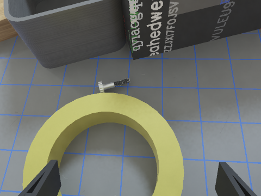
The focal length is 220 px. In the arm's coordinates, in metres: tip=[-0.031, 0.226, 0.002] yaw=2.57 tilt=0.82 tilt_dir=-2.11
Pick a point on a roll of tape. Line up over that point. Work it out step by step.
Roll of tape: at (109, 112)
Where the gripper would land, going straight down: (139, 182)
Error right in the picture ≈ -0.022 m
Error up in the picture ≈ 0.047 m
Picture right, in the arm's axes = (cos(yaw), sin(yaw)) = (cos(2.57), sin(2.57)) = (-0.841, 0.541)
Picture up, in the arm's axes = (-sin(yaw), cos(yaw)) = (-0.541, -0.841)
Move = error right * picture right + error up * picture up = -0.022 * (-0.841, 0.541) + 0.047 * (-0.541, -0.841) = (-0.007, -0.051) m
New position = tip + move = (-0.031, 0.226) + (-0.007, -0.051) = (-0.038, 0.175) m
Length of the move = sqrt((-0.007)^2 + (-0.051)^2) = 0.051 m
Lined up before moving (within 0.02 m)? 0.051 >= 0.02, so no
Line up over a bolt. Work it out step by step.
Bolt: at (111, 84)
Where the gripper would land, going straight down: (139, 182)
Error right in the picture ≈ -0.023 m
Error up in the picture ≈ 0.078 m
Picture right, in the arm's axes = (cos(yaw), sin(yaw)) = (cos(2.57), sin(2.57)) = (-0.841, 0.541)
Picture up, in the arm's axes = (-sin(yaw), cos(yaw)) = (-0.541, -0.841)
Move = error right * picture right + error up * picture up = -0.023 * (-0.841, 0.541) + 0.078 * (-0.541, -0.841) = (-0.023, -0.078) m
New position = tip + move = (-0.031, 0.226) + (-0.023, -0.078) = (-0.054, 0.148) m
Length of the move = sqrt((-0.023)^2 + (-0.078)^2) = 0.081 m
Lined up before moving (within 0.02 m)? 0.081 >= 0.02, so no
